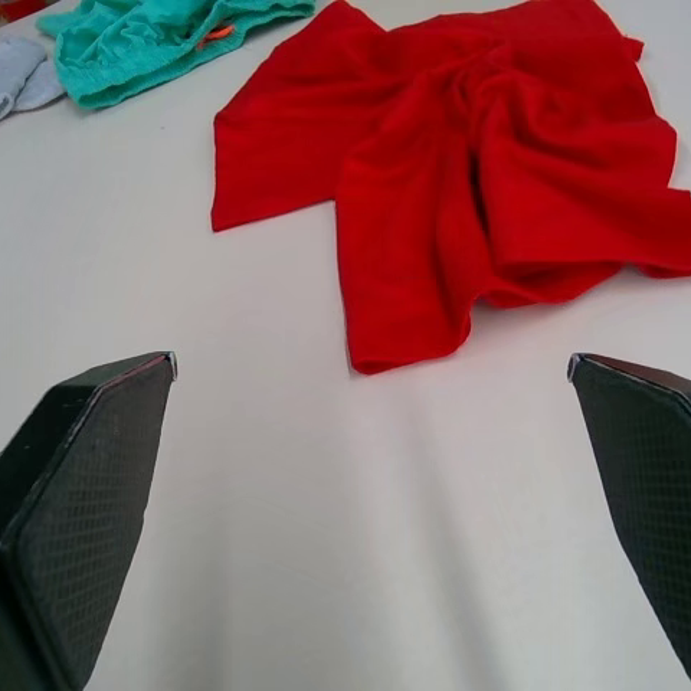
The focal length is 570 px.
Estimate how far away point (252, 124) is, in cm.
38.3
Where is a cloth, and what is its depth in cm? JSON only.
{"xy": [493, 151], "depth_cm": 28.1}
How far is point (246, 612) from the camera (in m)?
0.195
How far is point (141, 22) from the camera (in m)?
0.472
